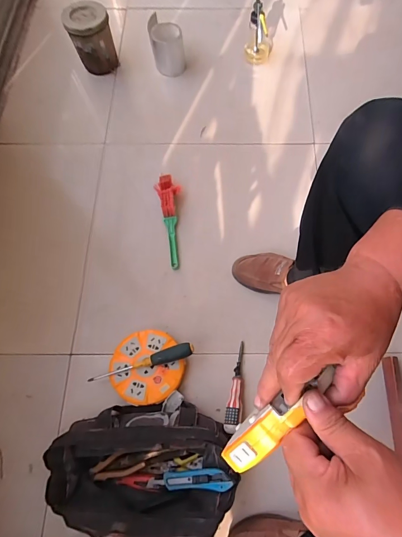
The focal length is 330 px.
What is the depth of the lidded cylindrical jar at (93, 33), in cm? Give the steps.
Edge pixels: (81, 1), (98, 76)
Real span parallel to the image plane: about 22.4 cm
Span in the image = sqrt((98 - 81)^2 + (76 - 1)^2) = 77 px
Depth = focal length * real span / span in the image = 330 * 22.4 / 77 = 96.0 cm
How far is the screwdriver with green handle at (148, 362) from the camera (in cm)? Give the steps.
Edge pixels: (87, 382), (193, 347)
Real span parallel to the image plane: about 23.2 cm
Span in the image = sqrt((193 - 87)^2 + (382 - 347)^2) = 112 px
Depth = focal length * real span / span in the image = 330 * 23.2 / 112 = 68.4 cm
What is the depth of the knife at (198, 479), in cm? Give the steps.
Edge pixels: (163, 478), (233, 481)
Real span parallel to the image plane: about 12.8 cm
Span in the image = sqrt((233 - 163)^2 + (481 - 478)^2) = 70 px
Depth = focal length * real span / span in the image = 330 * 12.8 / 70 = 60.3 cm
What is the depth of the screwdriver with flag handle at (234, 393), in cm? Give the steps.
Edge pixels: (243, 343), (230, 433)
Real span parallel to the image plane: about 19.3 cm
Span in the image = sqrt((243 - 230)^2 + (433 - 343)^2) = 91 px
Depth = focal length * real span / span in the image = 330 * 19.3 / 91 = 70.0 cm
